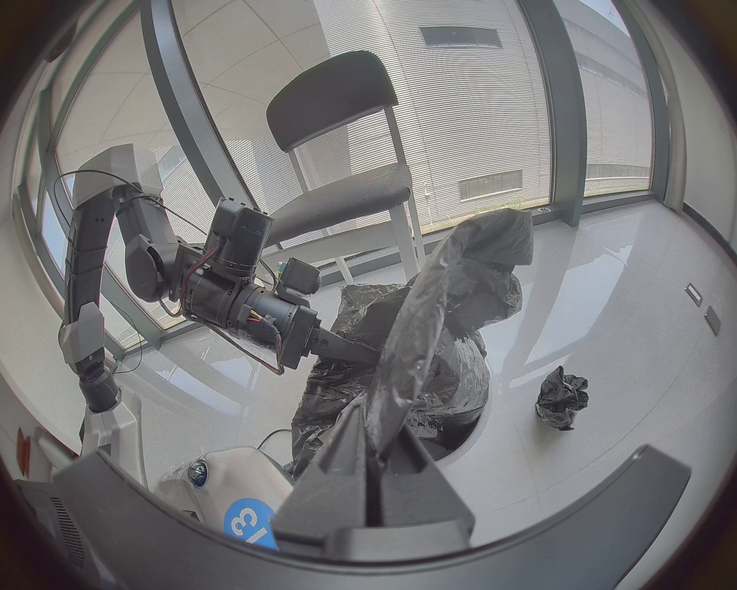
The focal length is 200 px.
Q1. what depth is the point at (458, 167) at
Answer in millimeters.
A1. About 690mm.

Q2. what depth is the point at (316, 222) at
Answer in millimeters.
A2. About 300mm.

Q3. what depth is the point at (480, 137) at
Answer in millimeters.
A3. About 600mm.

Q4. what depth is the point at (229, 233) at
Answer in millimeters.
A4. About 150mm.

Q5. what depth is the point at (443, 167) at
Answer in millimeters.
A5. About 693mm.

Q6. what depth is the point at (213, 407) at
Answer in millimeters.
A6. About 632mm.

